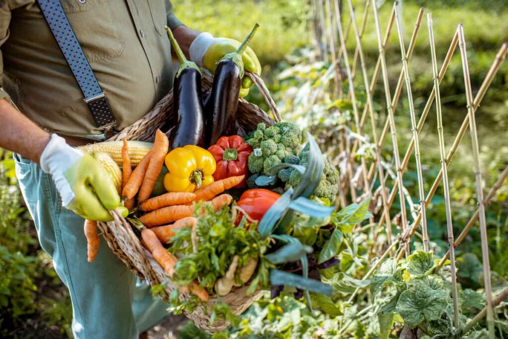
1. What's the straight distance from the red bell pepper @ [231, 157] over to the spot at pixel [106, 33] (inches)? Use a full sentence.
The straight-line distance between the red bell pepper @ [231, 157] and the spot at pixel [106, 33] is 12.1 inches.
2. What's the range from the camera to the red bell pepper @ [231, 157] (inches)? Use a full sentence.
The red bell pepper @ [231, 157] appears at a camera distance of 46.9 inches.
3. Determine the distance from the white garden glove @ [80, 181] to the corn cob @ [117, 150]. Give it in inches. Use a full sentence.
The actual distance between the white garden glove @ [80, 181] and the corn cob @ [117, 150] is close to 6.7 inches.
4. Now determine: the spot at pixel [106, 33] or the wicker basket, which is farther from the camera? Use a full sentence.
Comparing how far the spot at pixel [106, 33] and the wicker basket are from the camera, the farther is the spot at pixel [106, 33].
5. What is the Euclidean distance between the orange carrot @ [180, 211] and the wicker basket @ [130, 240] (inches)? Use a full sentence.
The Euclidean distance from the orange carrot @ [180, 211] to the wicker basket @ [130, 240] measures 4.4 inches.
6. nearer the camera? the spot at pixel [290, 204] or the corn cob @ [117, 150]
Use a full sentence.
Checking the spot at pixel [290, 204] against the corn cob @ [117, 150], the one with less depth is the spot at pixel [290, 204].
